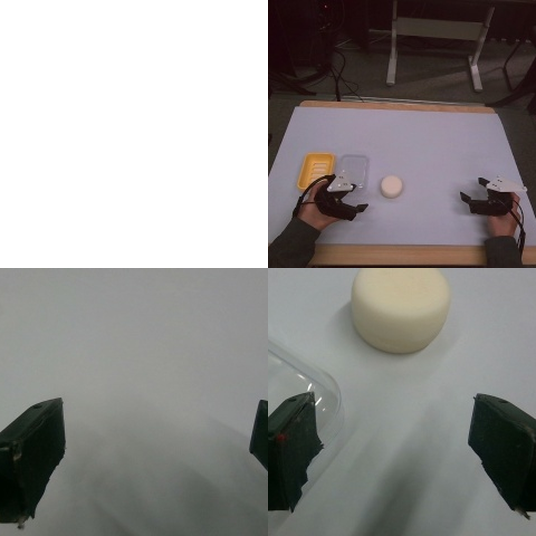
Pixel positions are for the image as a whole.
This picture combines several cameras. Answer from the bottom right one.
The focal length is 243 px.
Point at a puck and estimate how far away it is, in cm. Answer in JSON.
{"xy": [401, 306], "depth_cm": 14.2}
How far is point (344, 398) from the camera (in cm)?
15.4
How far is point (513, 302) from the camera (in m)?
0.20
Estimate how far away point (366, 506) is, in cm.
12.6
